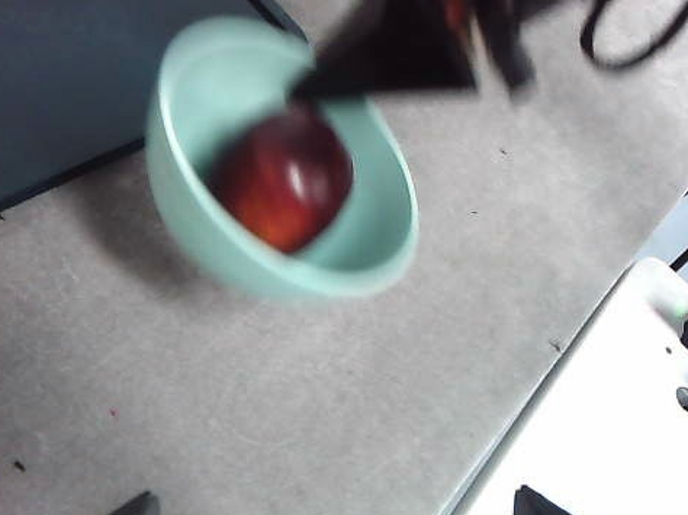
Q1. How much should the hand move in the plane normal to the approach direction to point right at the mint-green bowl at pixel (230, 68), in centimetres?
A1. The alignment correction needed for the mint-green bowl in the gripper's frame is 5.0 cm left and 8.5 cm up.

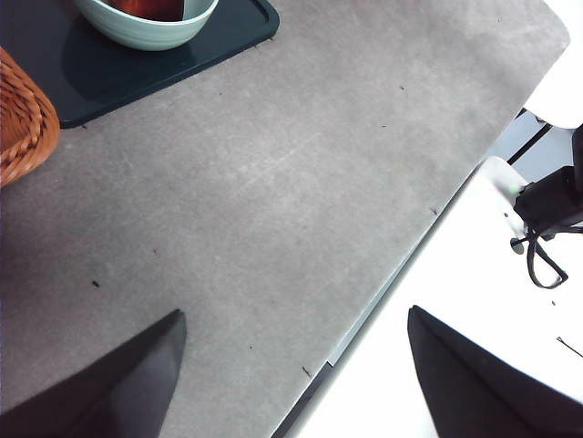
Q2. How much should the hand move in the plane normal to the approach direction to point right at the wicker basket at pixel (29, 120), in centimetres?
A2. The alignment correction needed for the wicker basket in the gripper's frame is 15.4 cm left and 4.1 cm up.

